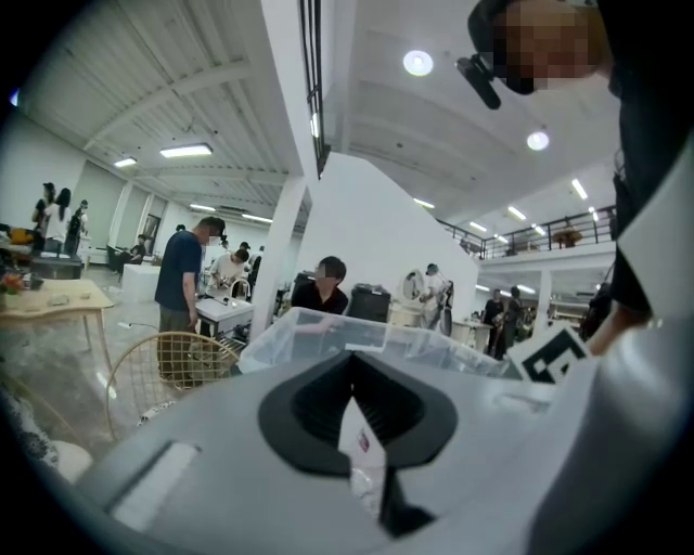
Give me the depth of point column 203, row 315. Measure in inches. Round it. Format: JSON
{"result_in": 47}
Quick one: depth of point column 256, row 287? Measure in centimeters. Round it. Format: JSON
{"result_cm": 191}
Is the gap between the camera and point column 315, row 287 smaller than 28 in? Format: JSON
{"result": false}
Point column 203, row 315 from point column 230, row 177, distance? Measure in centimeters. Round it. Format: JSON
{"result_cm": 253}
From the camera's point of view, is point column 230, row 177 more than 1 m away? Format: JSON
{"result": true}
